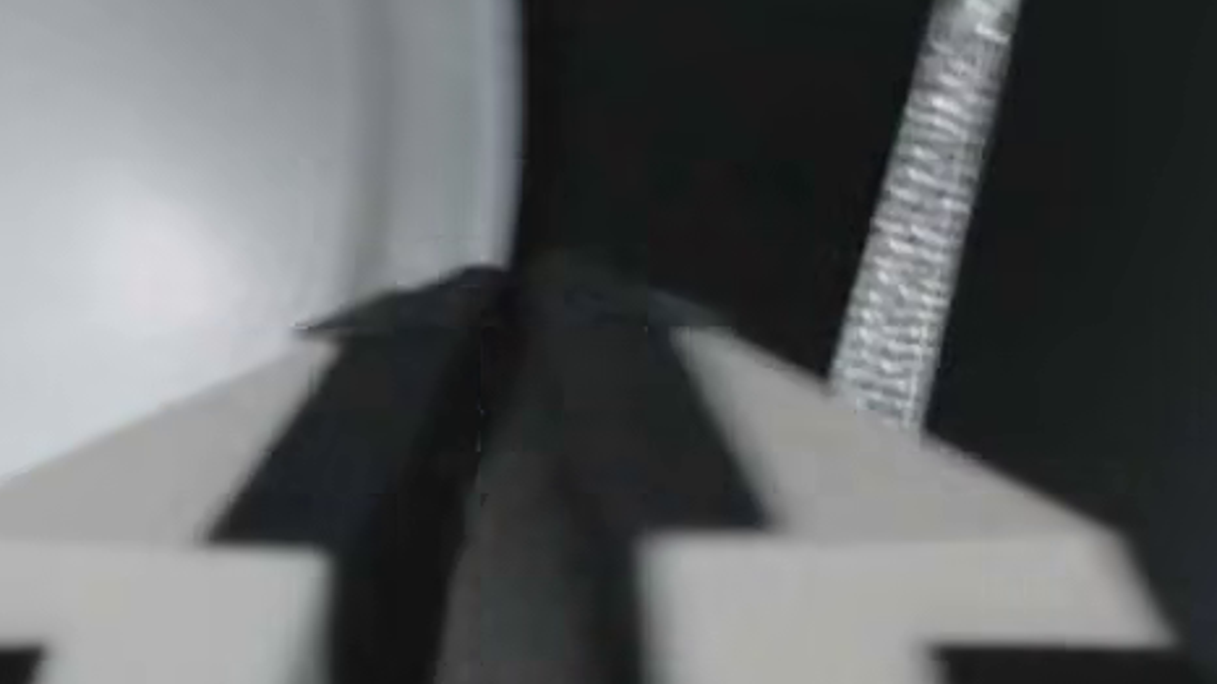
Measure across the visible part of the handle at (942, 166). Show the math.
Real size ≈ 1.2 cm
Opposite edges: (892, 155), (976, 174)
Size in pixels = √((976 - 892)² + (174 - 155)²) = 86 px
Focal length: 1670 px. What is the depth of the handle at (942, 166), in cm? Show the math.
Depth = focal length · real size / size in pixels = 1670 · 1.2 / 86 = 23.3 cm
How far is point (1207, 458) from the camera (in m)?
0.243
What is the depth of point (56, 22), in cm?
28.8
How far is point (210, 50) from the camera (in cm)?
28.0
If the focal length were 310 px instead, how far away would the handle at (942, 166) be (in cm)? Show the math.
Depth = focal length · real size / size in pixels = 310 · 1.2 / 86 = 4.3 cm
